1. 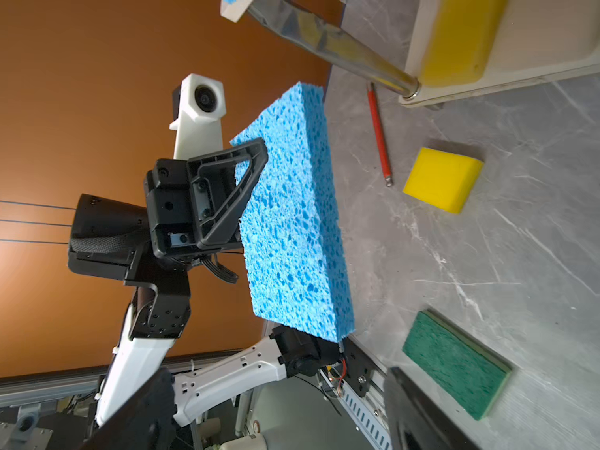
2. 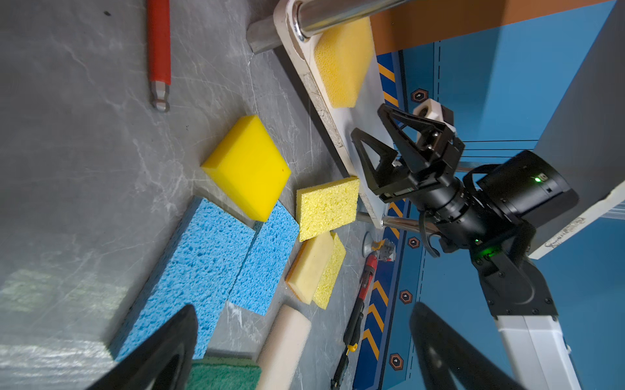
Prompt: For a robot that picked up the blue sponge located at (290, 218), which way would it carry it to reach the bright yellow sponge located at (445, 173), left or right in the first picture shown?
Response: Right.

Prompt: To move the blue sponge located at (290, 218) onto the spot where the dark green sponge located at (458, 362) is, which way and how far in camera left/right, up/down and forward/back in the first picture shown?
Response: Right: 0.231 m, down: 0.169 m and forward: 0.201 m.

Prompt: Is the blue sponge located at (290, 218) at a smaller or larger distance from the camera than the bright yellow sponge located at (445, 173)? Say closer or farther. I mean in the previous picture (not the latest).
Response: Closer.

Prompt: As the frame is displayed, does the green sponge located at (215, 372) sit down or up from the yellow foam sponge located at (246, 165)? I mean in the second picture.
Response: Down.

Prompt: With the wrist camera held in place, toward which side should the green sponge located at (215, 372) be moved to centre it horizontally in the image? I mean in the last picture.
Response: Right.

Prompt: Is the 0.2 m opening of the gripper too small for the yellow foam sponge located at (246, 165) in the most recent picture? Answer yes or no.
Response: No.

